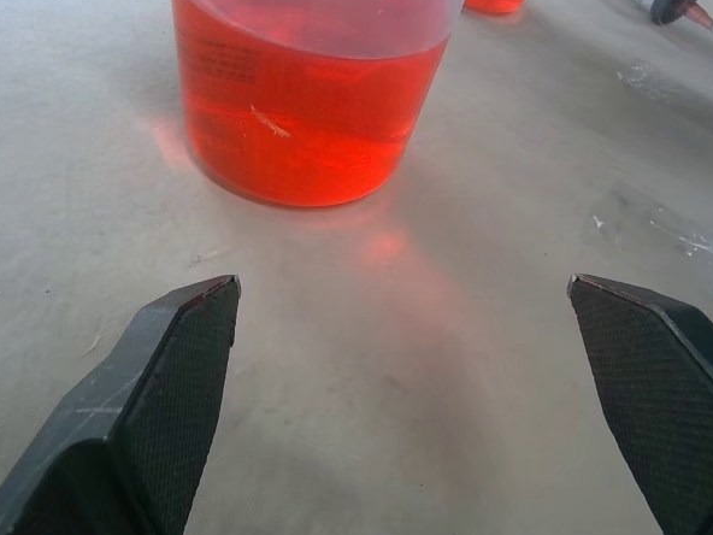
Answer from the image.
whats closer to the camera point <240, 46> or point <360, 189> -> point <240, 46>
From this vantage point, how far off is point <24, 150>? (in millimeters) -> about 150 mm
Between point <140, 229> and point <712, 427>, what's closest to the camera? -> point <712, 427>
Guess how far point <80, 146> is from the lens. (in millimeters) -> about 156 mm
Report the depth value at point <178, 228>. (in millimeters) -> about 144 mm
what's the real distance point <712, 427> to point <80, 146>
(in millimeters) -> about 178 mm
